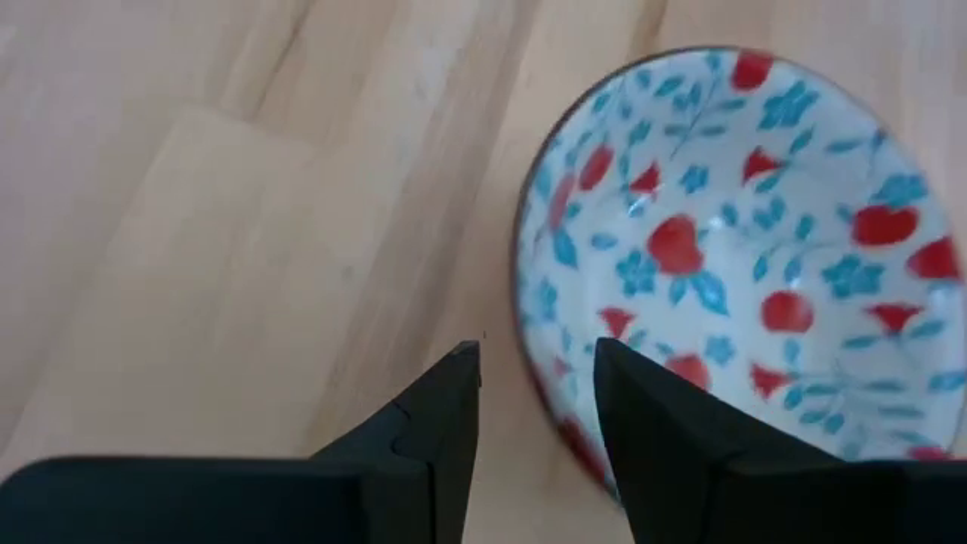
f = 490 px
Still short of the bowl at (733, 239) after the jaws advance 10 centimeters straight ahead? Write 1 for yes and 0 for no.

0

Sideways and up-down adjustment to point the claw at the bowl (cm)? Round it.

right by 6 centimeters / up by 1 centimeter

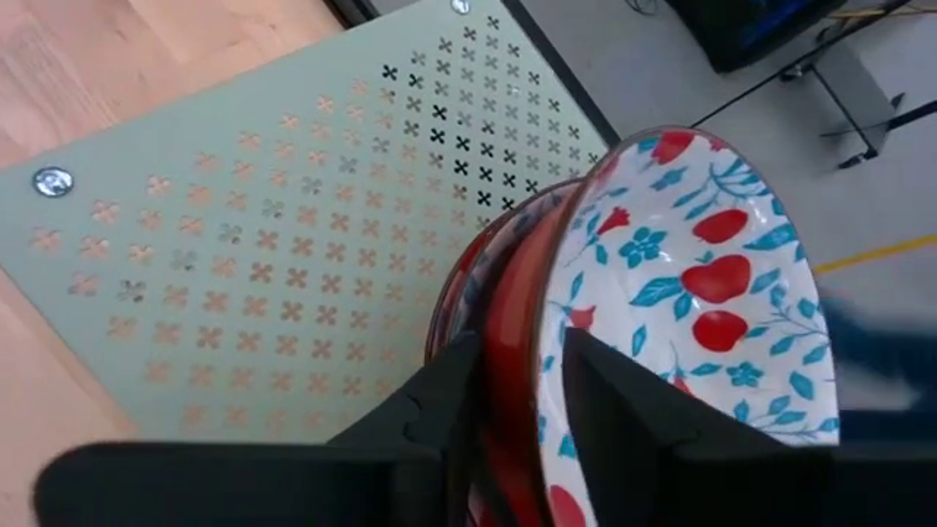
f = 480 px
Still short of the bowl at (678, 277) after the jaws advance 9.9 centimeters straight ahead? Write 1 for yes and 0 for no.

0

